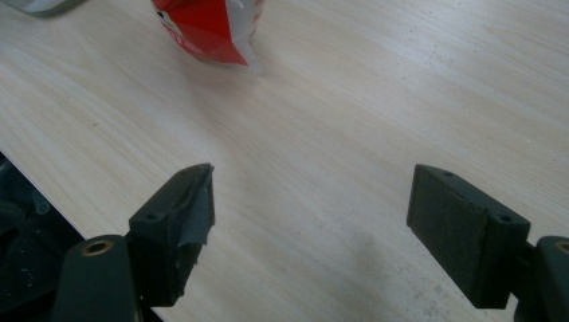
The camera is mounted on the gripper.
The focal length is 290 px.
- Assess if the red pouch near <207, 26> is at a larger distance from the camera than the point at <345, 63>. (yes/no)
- No.
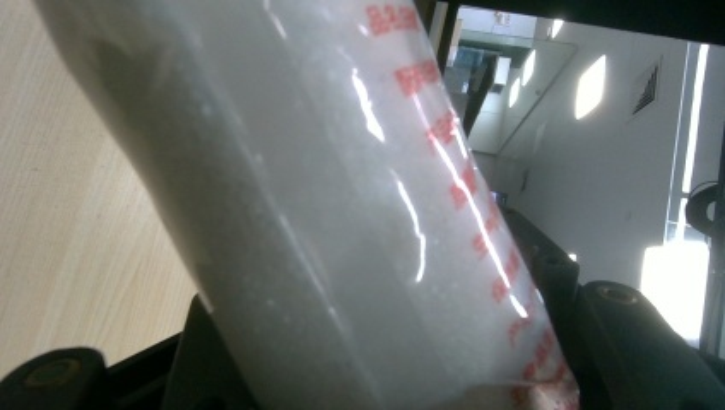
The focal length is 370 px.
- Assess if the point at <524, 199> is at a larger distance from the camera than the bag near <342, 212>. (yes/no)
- Yes.
